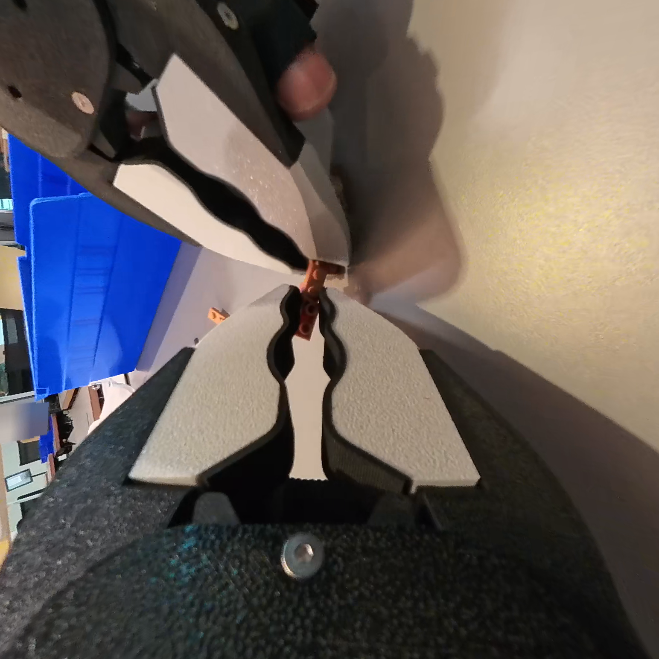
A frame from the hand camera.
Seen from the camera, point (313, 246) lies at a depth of 133 millimetres.
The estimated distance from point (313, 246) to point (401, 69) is 73 millimetres.
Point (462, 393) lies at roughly 83 millimetres from the camera.
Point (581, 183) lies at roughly 96 millimetres from the camera.
